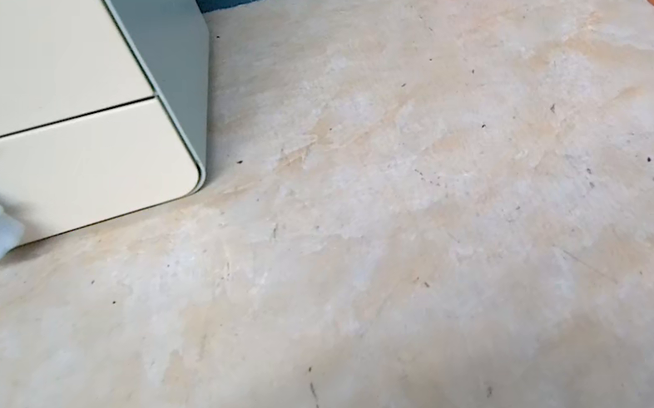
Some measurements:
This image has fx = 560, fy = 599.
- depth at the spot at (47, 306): 28.5 centimeters
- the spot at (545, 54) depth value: 32.5 centimeters
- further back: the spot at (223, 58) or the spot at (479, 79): The spot at (223, 58)
